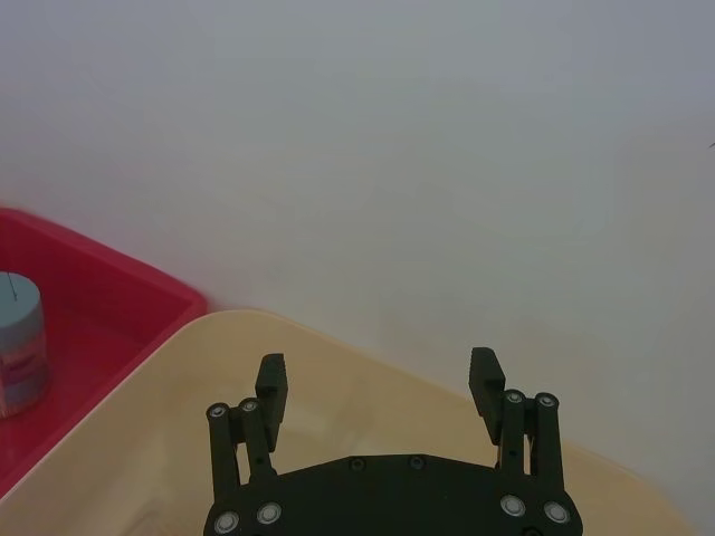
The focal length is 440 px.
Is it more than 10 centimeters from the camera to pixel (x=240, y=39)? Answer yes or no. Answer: Yes.
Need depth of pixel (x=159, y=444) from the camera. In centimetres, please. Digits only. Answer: 25.7
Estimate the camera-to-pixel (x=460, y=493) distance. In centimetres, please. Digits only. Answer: 10.3
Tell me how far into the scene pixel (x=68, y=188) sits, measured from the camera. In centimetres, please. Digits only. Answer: 30.8
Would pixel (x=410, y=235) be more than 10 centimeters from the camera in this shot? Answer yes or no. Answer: Yes.
